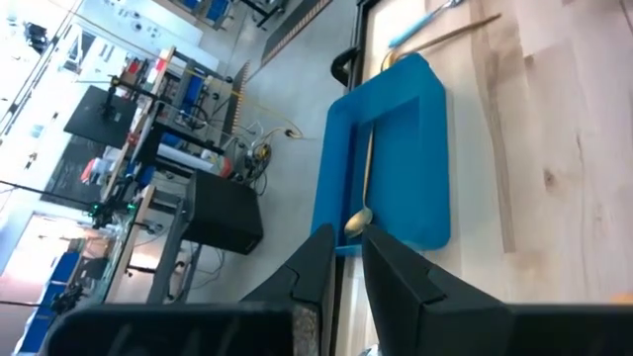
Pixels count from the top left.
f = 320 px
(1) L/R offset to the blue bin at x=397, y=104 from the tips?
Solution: In the left-right direction, the blue bin at x=397, y=104 is displaced from the claw by 111 mm right.
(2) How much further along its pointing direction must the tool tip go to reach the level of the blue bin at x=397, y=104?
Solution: Along the tool axis, the blue bin at x=397, y=104 sits beyond the tool tip by 421 mm.
